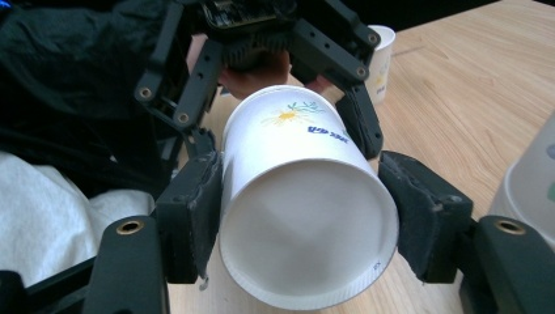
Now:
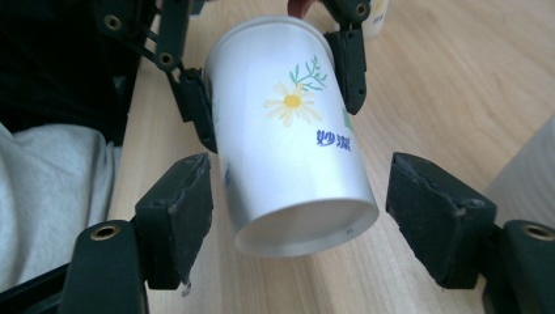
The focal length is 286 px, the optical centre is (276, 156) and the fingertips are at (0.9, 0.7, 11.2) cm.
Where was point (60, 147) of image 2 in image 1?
[124, 209]
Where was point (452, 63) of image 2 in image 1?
[448, 123]
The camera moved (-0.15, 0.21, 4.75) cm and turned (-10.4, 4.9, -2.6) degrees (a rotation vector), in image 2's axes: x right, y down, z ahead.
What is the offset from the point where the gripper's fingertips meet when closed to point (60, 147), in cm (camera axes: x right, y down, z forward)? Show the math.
In image 1: (124, 209)
Lens distortion: small
Without the rotation = (124, 209) rotated by (10.4, -4.9, 2.6) degrees = (92, 150)
Shift in x = 92 − 60 = 32 px
Pixels from centre = 92 − 276 = -184 px
Depth = (focal length × move right − pixels from centre × move ahead) ÷ shift = (286 × (-0.15) − (-184) × 4.75) ÷ 32 = (-42.9 − (-874)) ÷ 32 = 831.1 ÷ 32 = 26.0 cm
Right of the camera ≈ -19.9 cm
Down from the camera ≈ -0.9 cm
From the fingertips = (right, down, depth) − fingertips = (-19.9, -0.9, 26.0) − (0.9, 0.7, 11.2) = (-20.8, -1.6, 14.8) cm
Between the fingers? no
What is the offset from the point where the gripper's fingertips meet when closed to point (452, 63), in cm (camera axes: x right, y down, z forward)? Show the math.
In image 1: (448, 123)
Lens distortion: small
Without the rotation = (448, 123) rotated by (10.4, -4.9, 2.6) degrees = (424, 79)
Shift in x = 424 − 452 = -28 px
Pixels from centre = 424 − 276 = 148 px
Depth = (focal length × move right − pixels from centre × move ahead) ÷ shift = (286 × (-0.15) − 148 × 4.75) ÷ (-28) = (-42.9 − 703) ÷ (-28) = -745.9 ÷ (-28) = 26.6 cm
Right of the camera ≈ 16.5 cm
Down from the camera ≈ -8.8 cm
From the fingertips = (right, down, depth) − fingertips = (16.5, -8.8, 26.6) − (0.9, 0.7, 11.2) = (15.6, -9.5, 15.4) cm
Between the fingers? no
